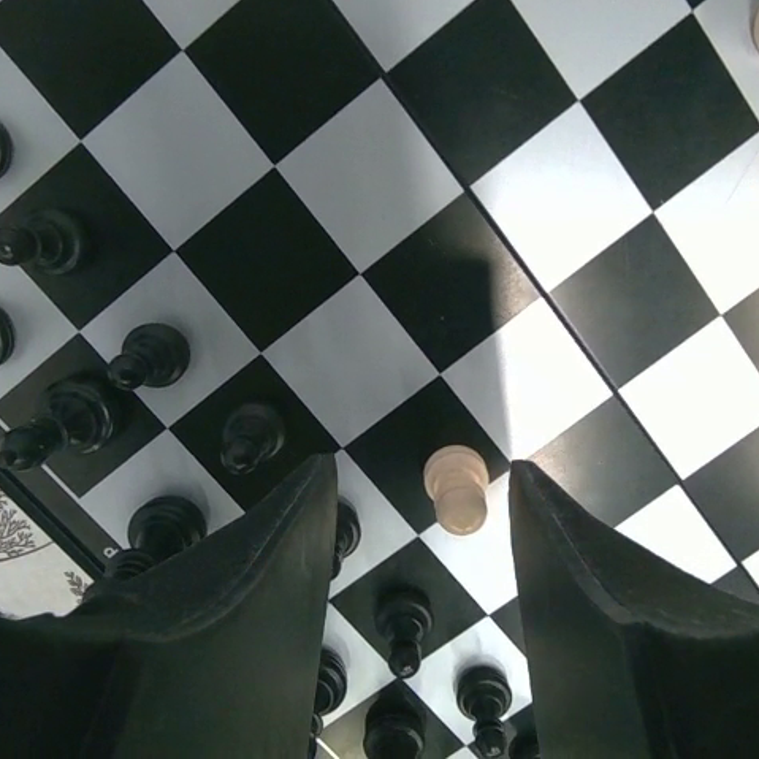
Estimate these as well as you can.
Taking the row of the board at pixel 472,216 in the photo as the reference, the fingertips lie below it.
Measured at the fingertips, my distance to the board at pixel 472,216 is 6.2 cm.
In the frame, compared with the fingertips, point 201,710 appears lower.
